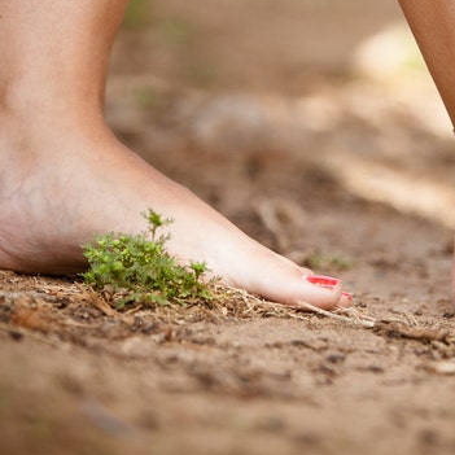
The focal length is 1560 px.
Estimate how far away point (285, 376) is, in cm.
67.2
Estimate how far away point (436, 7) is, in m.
0.776
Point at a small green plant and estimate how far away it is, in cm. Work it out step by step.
Position in the image: (143, 268)
Edges: (84, 253), (210, 289)
Size in pixels = sqrt((210 - 84)**2 + (289 - 253)**2) = 131 px
Real size ~ 6.3 cm
Depth = focal length * real size / size in pixels = 1560 * 6.3 / 131 = 75.0 cm
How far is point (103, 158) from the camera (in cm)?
80.5
